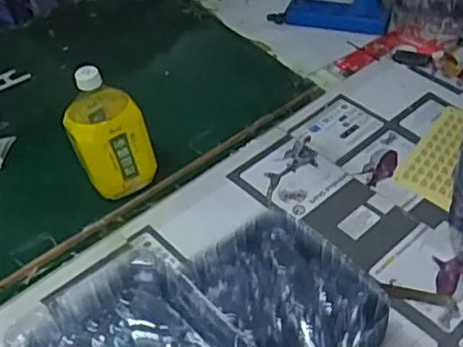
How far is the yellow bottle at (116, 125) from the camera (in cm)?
85.3
